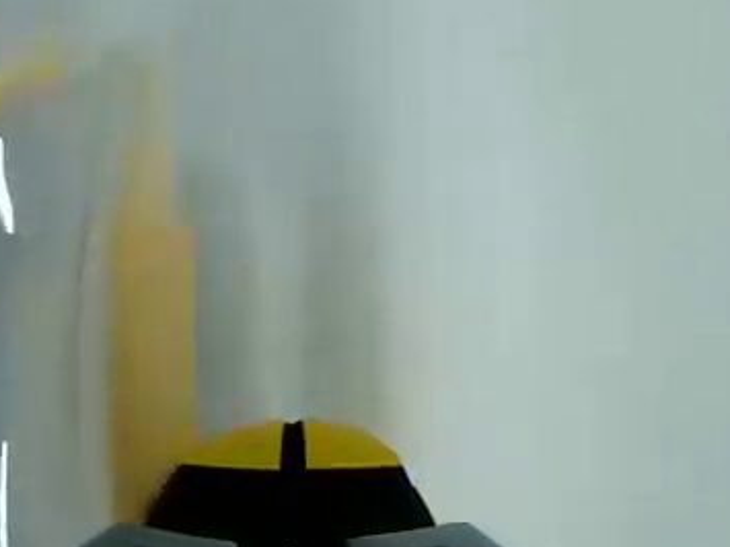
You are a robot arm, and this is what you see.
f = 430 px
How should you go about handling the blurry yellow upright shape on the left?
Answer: Get a clearer view before touching it.
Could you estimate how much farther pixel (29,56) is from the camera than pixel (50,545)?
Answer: 0.046 m
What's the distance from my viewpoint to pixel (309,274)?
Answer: 0.151 m
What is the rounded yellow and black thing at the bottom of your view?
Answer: It looks like a rounded black object with a yellow top split by a dark stripe, perhaps part of your own gripper.
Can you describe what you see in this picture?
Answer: A blurry pale grey surface fills most of the view, with a smeared yellow upright shape on the left and a rounded black and yellow object between two grey tips at the bottom.
